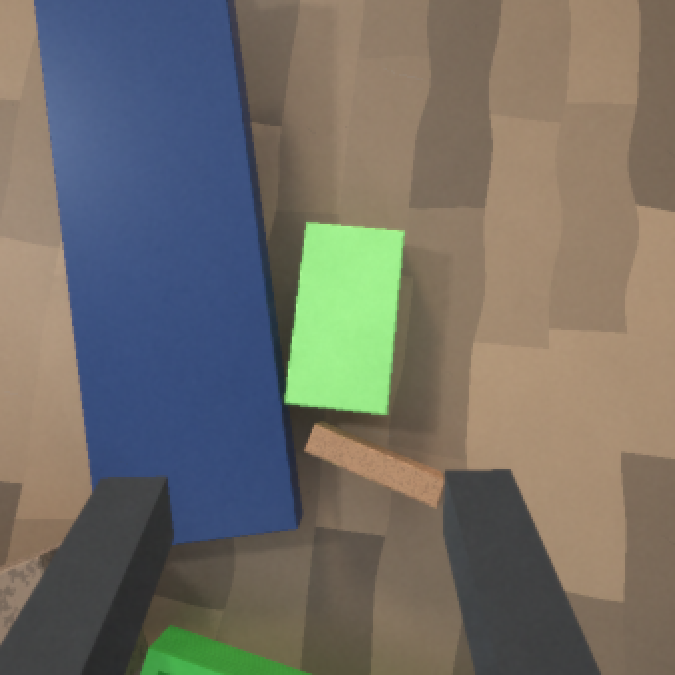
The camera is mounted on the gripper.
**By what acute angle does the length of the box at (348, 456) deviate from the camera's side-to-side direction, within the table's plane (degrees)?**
22

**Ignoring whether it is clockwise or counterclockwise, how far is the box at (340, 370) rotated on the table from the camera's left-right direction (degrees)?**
84

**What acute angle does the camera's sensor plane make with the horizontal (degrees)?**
7

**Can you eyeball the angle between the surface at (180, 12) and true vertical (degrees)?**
82

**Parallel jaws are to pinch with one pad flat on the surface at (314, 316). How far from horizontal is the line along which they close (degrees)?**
90

